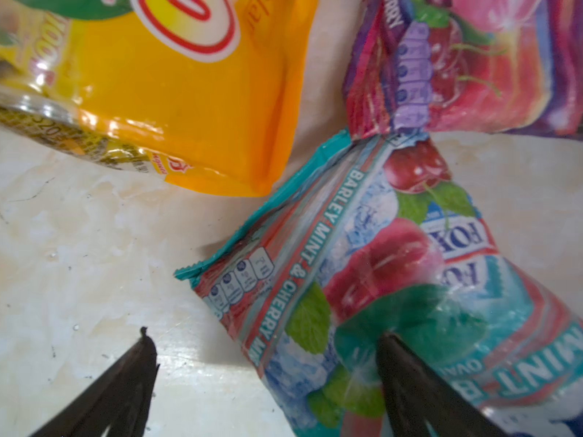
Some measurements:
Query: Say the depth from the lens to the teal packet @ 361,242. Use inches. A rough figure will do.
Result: around 4 inches
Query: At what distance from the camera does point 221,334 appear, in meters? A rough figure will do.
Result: around 0.13 meters
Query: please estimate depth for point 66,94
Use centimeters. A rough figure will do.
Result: around 6 centimeters
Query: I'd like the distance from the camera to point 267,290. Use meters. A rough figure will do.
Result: around 0.11 meters
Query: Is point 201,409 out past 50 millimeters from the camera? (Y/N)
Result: Y
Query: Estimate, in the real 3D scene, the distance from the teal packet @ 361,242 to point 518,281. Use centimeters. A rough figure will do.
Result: around 5 centimeters
